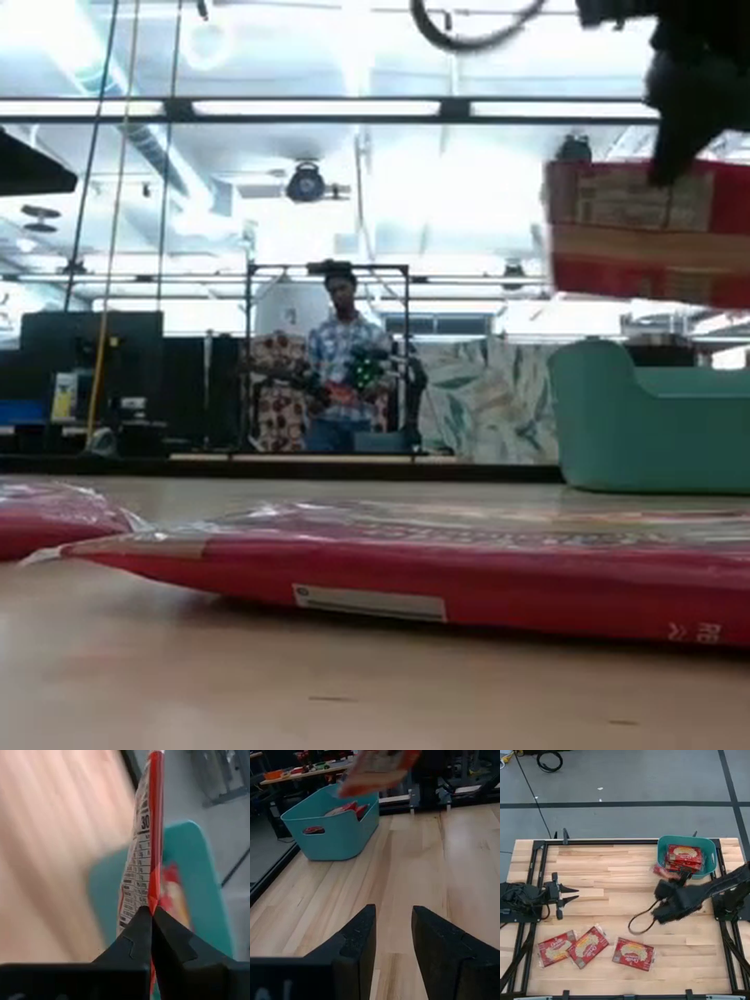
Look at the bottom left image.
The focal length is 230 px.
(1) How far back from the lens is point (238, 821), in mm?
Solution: 3311 millimetres
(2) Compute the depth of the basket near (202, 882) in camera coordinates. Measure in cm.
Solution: 37.8 centimetres
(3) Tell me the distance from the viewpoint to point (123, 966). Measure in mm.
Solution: 35 millimetres
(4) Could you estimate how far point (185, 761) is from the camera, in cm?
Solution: 237.2 centimetres
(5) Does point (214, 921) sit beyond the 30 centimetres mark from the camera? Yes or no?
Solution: Yes
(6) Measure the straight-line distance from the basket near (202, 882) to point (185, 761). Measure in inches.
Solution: 94.2 inches
